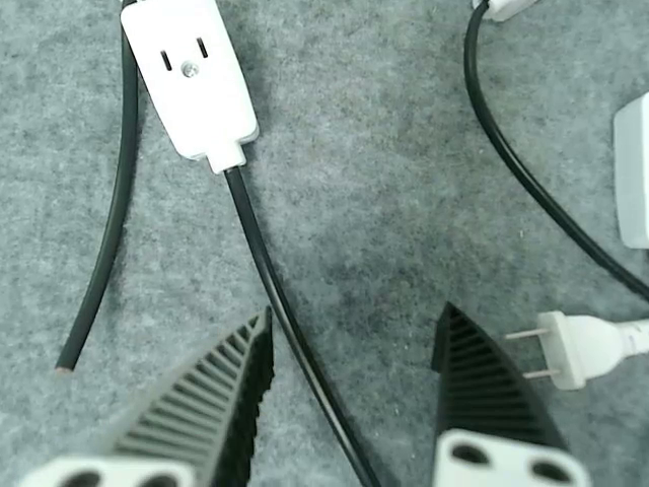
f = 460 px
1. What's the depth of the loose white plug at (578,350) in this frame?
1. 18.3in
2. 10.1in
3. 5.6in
3.
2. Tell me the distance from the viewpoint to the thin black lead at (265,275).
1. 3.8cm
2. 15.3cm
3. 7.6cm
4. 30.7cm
2.
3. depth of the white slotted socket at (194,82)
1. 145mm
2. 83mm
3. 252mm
1.
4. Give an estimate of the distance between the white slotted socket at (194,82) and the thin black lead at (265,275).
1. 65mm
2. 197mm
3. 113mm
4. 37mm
1.
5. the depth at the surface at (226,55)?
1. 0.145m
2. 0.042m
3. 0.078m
1.
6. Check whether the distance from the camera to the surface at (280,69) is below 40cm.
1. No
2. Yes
2.
